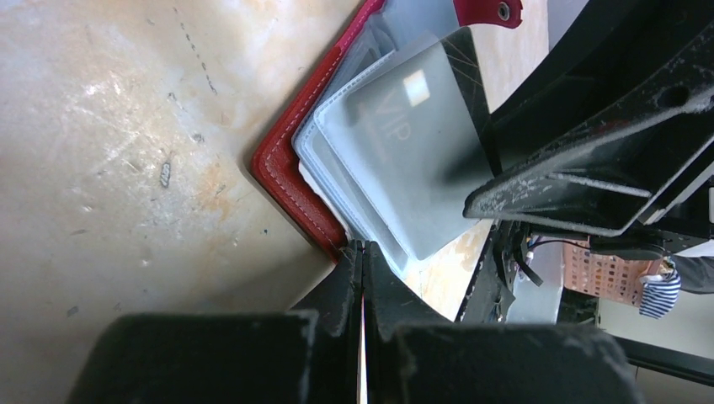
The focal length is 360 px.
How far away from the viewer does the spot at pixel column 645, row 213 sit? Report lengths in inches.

6.4 inches

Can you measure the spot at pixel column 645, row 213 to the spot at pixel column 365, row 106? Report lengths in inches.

5.4 inches

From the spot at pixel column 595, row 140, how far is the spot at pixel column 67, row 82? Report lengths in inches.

6.1 inches

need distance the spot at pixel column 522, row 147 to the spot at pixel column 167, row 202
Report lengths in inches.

5.9 inches

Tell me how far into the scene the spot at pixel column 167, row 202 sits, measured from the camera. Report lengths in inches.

3.6 inches

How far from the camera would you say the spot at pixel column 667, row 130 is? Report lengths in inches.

5.6 inches

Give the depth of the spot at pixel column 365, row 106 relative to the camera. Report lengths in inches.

4.8 inches

